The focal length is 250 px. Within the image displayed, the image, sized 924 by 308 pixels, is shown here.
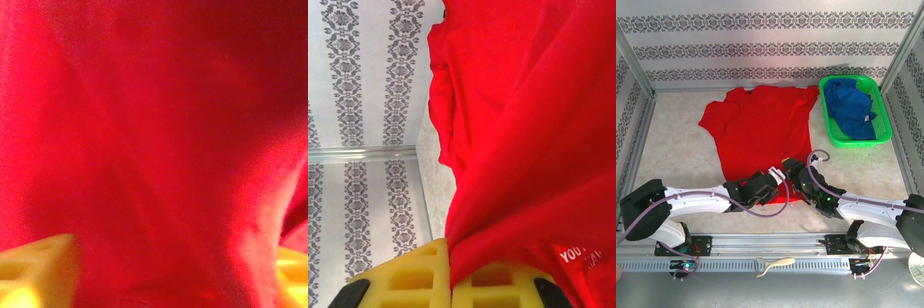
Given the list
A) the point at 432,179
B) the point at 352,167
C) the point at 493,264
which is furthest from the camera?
the point at 352,167

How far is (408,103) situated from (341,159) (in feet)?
1.012

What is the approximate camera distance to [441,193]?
1.959 feet

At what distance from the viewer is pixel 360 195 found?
784mm

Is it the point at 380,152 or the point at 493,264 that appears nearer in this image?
the point at 493,264

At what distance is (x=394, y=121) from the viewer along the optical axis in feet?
2.578

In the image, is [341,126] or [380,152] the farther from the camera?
[380,152]

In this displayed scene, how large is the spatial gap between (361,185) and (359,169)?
0.061m

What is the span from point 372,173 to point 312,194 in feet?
0.623

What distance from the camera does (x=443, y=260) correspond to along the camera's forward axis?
0.072 meters

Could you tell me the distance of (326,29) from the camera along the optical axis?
511mm

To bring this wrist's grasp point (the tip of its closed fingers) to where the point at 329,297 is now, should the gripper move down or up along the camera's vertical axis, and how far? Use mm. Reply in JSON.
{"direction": "down", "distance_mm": 328}

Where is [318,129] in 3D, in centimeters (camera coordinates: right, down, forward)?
(-43.1, -7.4, 73.1)

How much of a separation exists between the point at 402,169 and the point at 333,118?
0.284m

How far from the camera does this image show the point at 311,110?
0.670m

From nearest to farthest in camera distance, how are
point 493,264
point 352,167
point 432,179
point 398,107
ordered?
point 493,264 → point 432,179 → point 398,107 → point 352,167

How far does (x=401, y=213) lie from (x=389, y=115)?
0.312 meters

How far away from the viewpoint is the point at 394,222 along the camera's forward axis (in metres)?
0.770

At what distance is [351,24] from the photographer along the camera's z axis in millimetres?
517

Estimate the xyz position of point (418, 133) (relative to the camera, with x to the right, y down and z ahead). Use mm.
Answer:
(-138, -64, 798)

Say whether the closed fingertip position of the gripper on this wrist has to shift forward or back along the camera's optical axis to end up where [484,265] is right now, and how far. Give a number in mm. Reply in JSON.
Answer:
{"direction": "back", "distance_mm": 22}

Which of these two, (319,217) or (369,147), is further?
(369,147)

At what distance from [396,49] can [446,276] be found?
614 mm

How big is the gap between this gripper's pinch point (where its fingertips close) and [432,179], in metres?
0.588

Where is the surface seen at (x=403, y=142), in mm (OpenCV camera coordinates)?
(-206, -42, 884)

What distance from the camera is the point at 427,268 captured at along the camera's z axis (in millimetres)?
69

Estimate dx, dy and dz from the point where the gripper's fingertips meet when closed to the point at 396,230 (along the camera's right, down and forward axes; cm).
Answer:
(-19.4, 19.6, 66.5)
